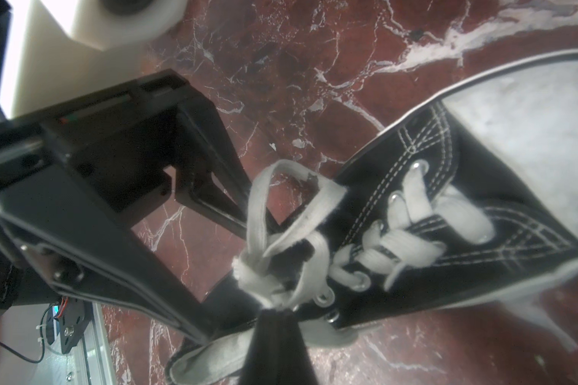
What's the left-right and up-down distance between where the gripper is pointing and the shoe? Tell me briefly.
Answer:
The move is 82 mm right and 38 mm up.
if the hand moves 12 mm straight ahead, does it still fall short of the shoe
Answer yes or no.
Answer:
yes
